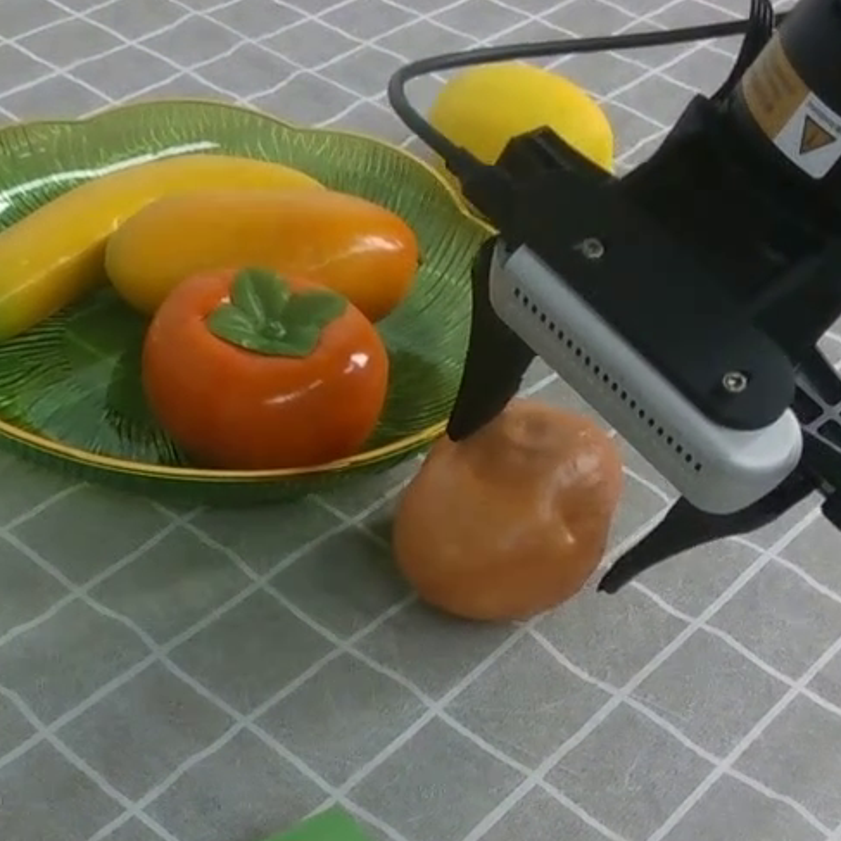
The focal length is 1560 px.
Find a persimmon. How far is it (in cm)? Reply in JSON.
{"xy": [263, 351], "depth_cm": 51.8}
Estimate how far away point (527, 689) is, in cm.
50.6
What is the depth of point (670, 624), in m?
0.530
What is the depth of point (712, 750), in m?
0.491
